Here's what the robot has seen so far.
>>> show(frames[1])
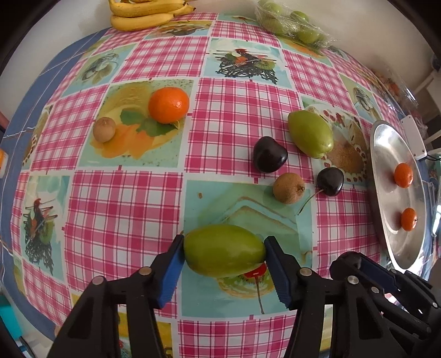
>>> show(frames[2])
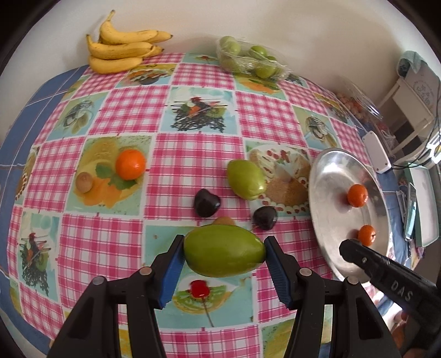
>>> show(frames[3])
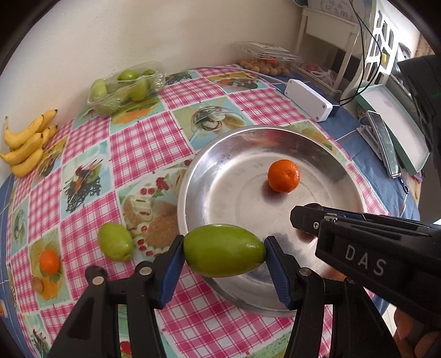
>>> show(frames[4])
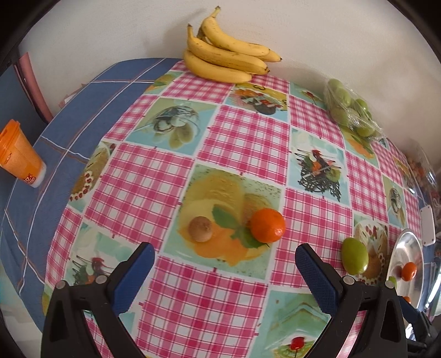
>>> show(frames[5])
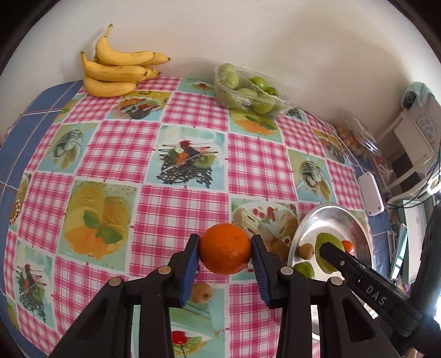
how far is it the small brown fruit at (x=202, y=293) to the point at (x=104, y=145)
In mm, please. Approx. 263 millimetres.
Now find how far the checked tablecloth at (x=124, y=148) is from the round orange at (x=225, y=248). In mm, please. Approx. 229 millimetres.
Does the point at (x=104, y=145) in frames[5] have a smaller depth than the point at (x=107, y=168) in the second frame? Nope.
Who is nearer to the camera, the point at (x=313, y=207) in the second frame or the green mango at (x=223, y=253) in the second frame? The green mango at (x=223, y=253) in the second frame.
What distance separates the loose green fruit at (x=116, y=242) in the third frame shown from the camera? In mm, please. Approx. 137 millimetres.
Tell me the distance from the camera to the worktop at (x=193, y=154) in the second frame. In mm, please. Approx. 209 millimetres.
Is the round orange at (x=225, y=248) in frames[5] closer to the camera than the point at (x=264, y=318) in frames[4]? Yep.
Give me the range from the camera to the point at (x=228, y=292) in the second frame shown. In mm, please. Approx. 155 millimetres.
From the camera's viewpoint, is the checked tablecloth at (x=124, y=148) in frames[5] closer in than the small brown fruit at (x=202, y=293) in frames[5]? Nope.
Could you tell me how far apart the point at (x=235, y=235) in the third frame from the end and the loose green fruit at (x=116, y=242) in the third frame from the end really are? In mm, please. Approx. 120 millimetres.
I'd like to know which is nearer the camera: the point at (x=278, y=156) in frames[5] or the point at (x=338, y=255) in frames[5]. The point at (x=338, y=255) in frames[5].
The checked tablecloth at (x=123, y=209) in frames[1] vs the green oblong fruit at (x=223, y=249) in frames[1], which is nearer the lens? The green oblong fruit.
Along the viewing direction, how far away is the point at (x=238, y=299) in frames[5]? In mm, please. Approx. 180 millimetres.
